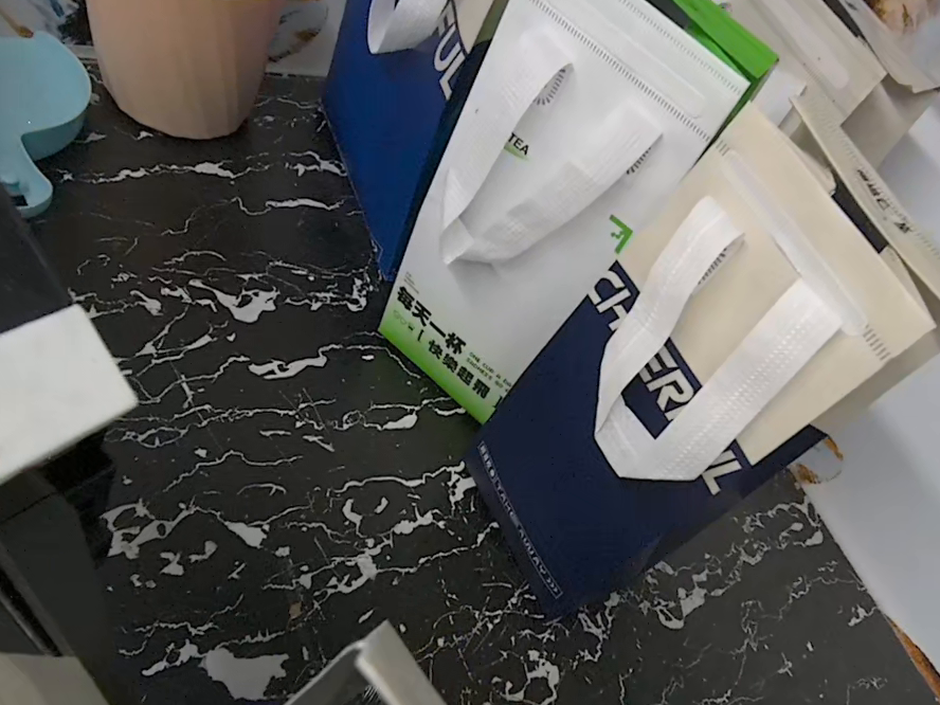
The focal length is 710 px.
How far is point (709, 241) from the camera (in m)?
0.307
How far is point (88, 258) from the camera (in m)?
0.457
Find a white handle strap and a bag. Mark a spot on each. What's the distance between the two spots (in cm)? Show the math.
White handle strap: pixel (593, 168), depth ≈ 35.3 cm
Bag: pixel (600, 93), depth ≈ 35.2 cm
Offset across the image ≈ 3.5 cm
Depth offset = 35.3 - 35.2 = 0.1 cm
Total distance = sqrt(offset across the image^2 + depth offset^2) = sqrt(3.5^2 + 0.1^2) = 3.5 cm
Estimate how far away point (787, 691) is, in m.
0.502
